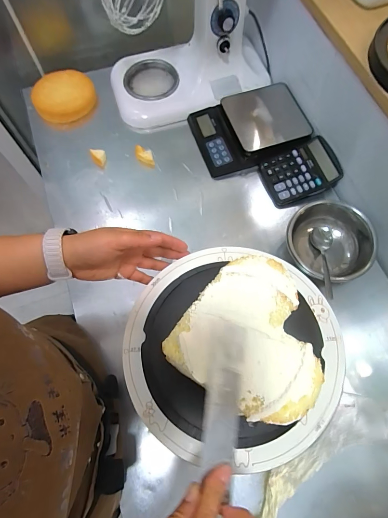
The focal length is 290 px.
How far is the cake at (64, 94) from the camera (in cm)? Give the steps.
Endpoints: (30, 97), (97, 97)
Physical size ≈ 16.7 cm
Apparent size = 97 - 30 = 67 px
Distance from the camera = focal length · physical size / apparent size = 290 · 16.7 / 67 = 72.3 cm
